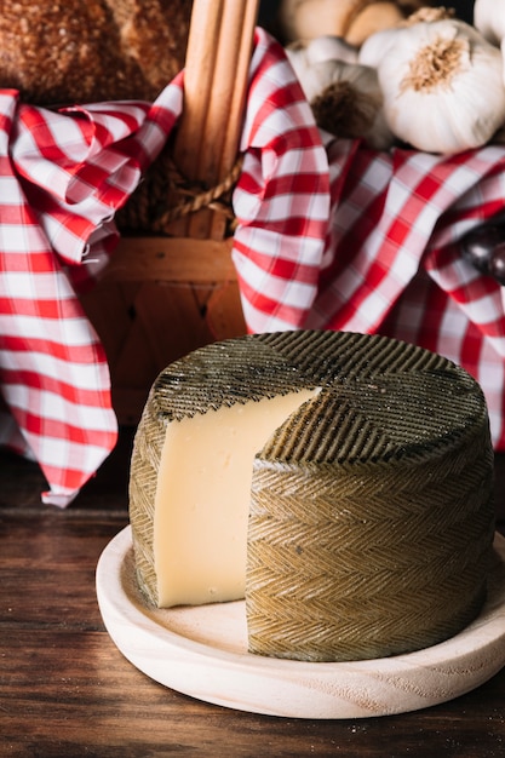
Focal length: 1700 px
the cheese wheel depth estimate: 65.4 centimetres
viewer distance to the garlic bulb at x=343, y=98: 89.7 centimetres
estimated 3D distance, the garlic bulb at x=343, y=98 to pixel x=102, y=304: 16.8 centimetres
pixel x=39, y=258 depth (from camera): 81.5 centimetres
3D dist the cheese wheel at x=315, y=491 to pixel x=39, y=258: 22.8 centimetres
